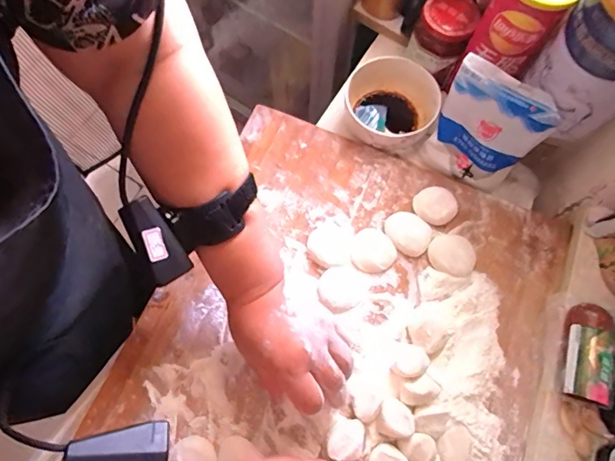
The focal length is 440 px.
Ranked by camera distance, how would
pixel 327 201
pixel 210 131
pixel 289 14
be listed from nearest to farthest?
pixel 210 131, pixel 327 201, pixel 289 14

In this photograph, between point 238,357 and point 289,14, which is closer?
point 238,357

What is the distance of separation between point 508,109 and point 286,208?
0.828ft

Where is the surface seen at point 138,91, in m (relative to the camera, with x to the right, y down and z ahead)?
(-0.117, -0.096, 0.302)

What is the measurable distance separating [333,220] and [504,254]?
0.636 ft

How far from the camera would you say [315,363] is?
14.44 inches

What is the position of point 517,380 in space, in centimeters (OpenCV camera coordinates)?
(21.7, 15.6, 45.2)

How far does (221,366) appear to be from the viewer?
447 millimetres

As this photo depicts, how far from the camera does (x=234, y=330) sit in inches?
15.11

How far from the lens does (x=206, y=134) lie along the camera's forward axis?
0.316 meters

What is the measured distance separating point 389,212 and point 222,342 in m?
0.233

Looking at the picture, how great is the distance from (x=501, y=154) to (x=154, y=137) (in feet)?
1.151

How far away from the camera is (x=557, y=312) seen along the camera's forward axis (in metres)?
0.452

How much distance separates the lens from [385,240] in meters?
0.486

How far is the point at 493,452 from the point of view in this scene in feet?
1.407

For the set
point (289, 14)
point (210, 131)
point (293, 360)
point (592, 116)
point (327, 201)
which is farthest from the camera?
point (289, 14)

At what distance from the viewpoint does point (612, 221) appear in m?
0.442

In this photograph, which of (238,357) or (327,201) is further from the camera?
(327,201)

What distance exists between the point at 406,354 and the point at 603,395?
0.174 metres

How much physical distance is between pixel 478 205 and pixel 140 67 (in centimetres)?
38.8

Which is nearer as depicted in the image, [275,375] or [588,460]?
[275,375]

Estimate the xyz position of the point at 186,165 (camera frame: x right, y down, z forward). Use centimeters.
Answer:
(-9.0, -4.8, 32.6)

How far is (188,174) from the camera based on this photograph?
32.9 centimetres
